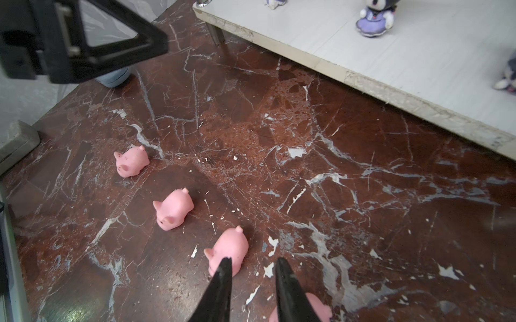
If the image is turned a quarter turn counterclockwise, does the small pig toy at (232, 245) end up lower or higher than the pink pig at (131, 161)? Return JSON. Answer: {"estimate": "higher"}
If the gripper slid straight sideways into the pink pig at (131, 161), which side of the pink pig at (131, 161), as the camera sees it, would take the hit, right or left? Return JSON. Answer: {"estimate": "right"}
Ranking the objects by how close they appear to the image's bottom edge, closest first, does the pink pig at (131, 161) rank above the small pig toy at (232, 245)? Return JSON. Answer: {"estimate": "no"}
